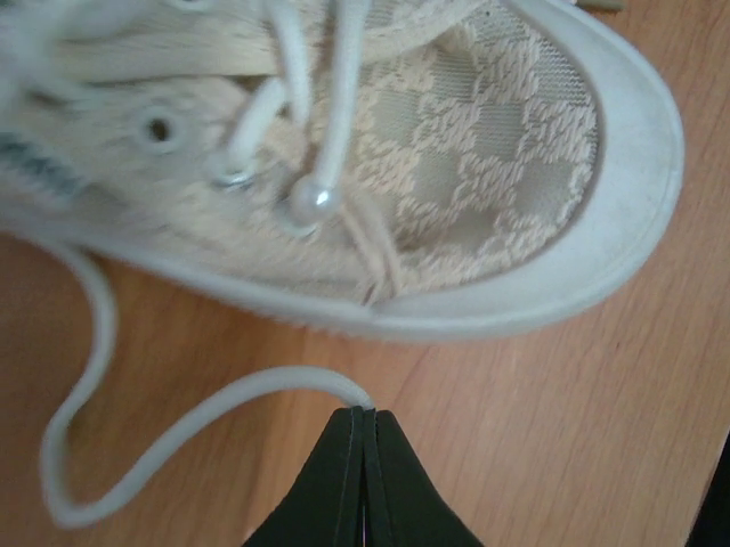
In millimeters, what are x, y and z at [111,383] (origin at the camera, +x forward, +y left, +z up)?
(139, 78, -34)

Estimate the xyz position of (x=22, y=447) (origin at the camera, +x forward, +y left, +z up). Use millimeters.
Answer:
(138, 106, -54)

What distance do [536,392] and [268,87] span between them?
129 millimetres

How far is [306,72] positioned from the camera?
0.281 ft

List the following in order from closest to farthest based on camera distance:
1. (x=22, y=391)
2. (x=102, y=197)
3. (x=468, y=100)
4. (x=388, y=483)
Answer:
1. (x=388, y=483)
2. (x=102, y=197)
3. (x=468, y=100)
4. (x=22, y=391)

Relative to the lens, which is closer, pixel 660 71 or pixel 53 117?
pixel 53 117

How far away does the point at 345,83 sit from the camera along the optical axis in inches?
3.33

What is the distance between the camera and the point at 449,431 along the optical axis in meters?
0.152

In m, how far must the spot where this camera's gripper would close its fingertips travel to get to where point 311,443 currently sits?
0.059

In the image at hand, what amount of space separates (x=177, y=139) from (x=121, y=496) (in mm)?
120

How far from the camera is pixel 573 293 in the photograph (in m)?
0.101

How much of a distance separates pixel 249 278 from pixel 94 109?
4.3 cm

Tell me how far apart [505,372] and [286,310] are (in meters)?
0.086

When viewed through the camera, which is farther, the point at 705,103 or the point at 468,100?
the point at 705,103

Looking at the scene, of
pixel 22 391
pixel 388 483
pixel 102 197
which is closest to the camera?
pixel 388 483

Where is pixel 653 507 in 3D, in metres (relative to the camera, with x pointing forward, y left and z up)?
(0.162, -0.107, -0.085)

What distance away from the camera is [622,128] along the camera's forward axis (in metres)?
0.094

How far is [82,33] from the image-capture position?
0.248ft

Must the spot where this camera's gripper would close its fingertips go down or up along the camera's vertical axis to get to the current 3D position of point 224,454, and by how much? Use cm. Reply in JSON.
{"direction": "down", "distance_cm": 2.4}

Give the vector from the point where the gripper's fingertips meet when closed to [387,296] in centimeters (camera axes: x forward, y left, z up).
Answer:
(0.4, -0.5, 3.0)

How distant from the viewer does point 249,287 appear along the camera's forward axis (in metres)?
0.100

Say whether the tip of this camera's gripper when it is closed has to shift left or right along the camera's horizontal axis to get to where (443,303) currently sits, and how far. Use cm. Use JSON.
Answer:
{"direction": "right", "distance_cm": 1.8}

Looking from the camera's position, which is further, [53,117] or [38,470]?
[38,470]

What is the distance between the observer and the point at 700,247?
156 mm

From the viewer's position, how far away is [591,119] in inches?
3.73

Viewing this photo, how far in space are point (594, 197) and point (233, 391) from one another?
0.115 metres
